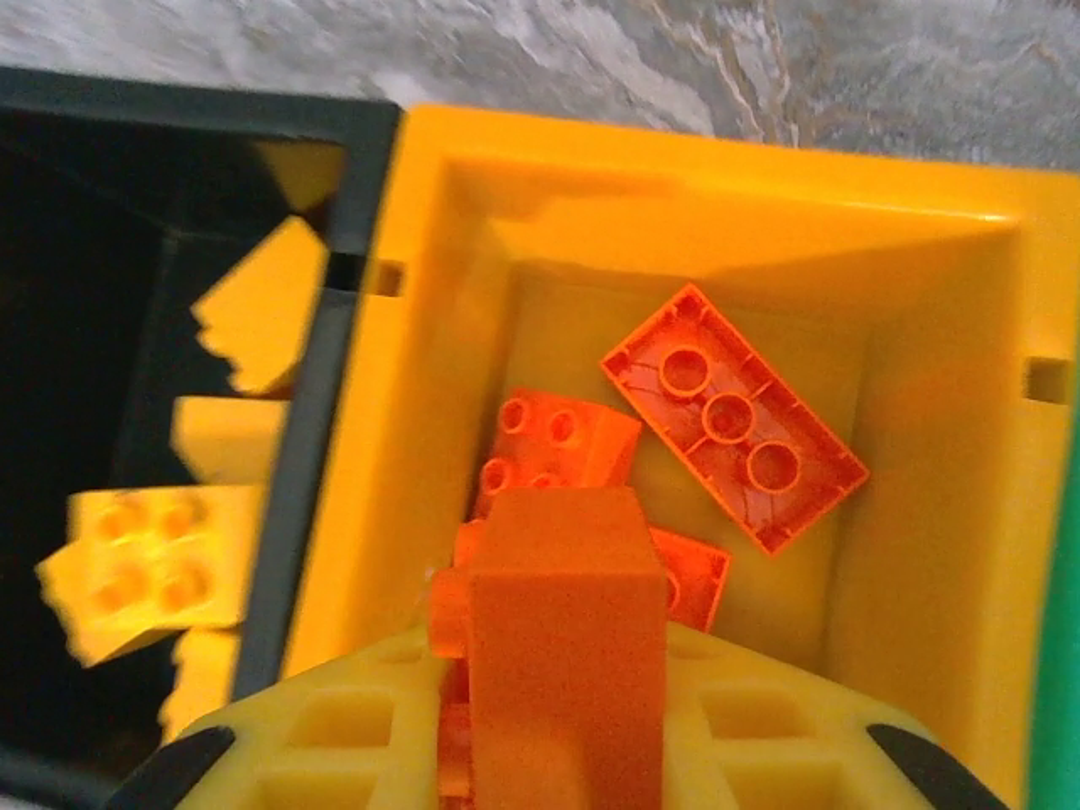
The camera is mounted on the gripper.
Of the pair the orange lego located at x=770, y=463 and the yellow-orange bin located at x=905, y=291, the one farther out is the orange lego.
